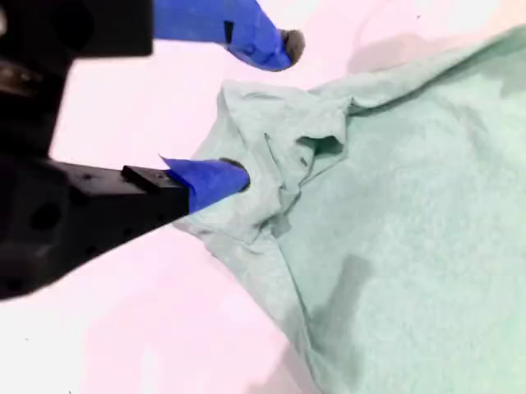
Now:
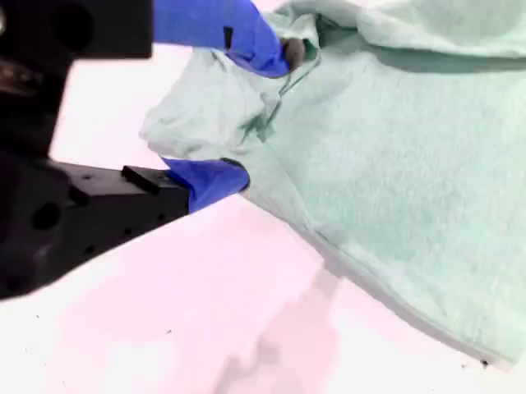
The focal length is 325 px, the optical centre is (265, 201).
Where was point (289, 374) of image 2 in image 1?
out of view
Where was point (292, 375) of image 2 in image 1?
out of view
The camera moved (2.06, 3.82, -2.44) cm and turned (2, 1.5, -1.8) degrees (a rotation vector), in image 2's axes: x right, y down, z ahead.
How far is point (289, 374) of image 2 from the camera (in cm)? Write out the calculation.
In image 1: out of view, so can't triangulate
Depth ≈ 15.7 cm
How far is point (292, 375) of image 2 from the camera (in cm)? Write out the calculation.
In image 1: out of view, so can't triangulate
Depth ≈ 15.7 cm
